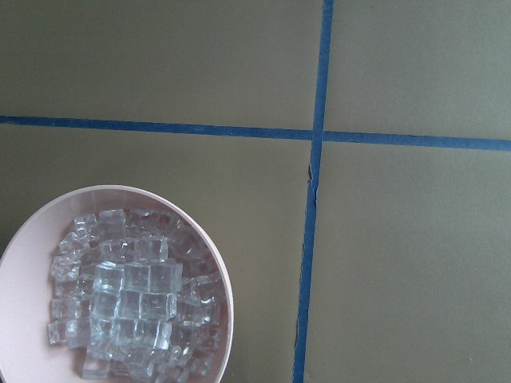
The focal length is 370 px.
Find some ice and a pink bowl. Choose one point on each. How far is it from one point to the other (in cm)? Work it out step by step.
Ice: at (78, 327), depth ≈ 33.3 cm
Pink bowl: at (29, 361), depth ≈ 31.7 cm
Offset across the image ≈ 4.3 cm
Depth offset = 33.3 - 31.7 = 1.6 cm
Straight-line distance = sqrt(offset across the image^2 + depth offset^2) = sqrt(4.3^2 + 1.6^2) = 4.6 cm
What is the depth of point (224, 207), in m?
0.376
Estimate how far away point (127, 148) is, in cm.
39.7
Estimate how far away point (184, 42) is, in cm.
39.5
